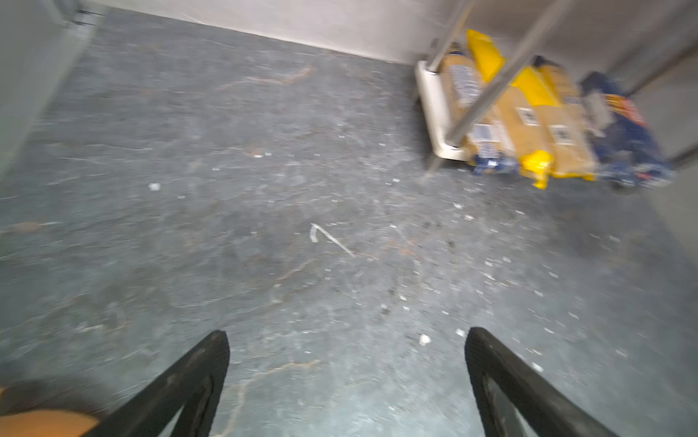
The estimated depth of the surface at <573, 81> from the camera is 0.672 m.
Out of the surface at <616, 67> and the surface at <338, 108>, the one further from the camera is the surface at <616, 67>.
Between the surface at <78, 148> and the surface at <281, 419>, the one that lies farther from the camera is the surface at <78, 148>.
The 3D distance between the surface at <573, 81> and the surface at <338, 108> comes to 0.697 m.
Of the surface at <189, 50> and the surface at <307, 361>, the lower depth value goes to the surface at <307, 361>.
